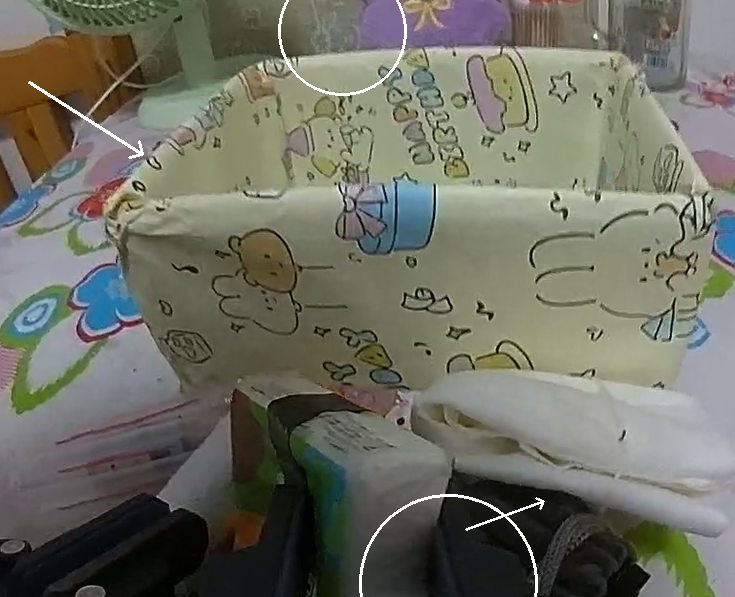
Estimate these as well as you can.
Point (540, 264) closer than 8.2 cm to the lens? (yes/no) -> no
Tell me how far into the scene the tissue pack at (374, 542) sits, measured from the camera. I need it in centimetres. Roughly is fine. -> 10 cm
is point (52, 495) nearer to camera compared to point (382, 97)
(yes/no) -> yes
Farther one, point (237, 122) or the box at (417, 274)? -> point (237, 122)
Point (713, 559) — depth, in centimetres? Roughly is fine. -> 15 cm
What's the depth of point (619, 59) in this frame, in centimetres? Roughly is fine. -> 25 cm
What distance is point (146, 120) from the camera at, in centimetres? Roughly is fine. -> 55 cm
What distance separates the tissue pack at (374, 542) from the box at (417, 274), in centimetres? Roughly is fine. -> 9 cm
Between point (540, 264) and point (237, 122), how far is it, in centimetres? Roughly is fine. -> 17 cm
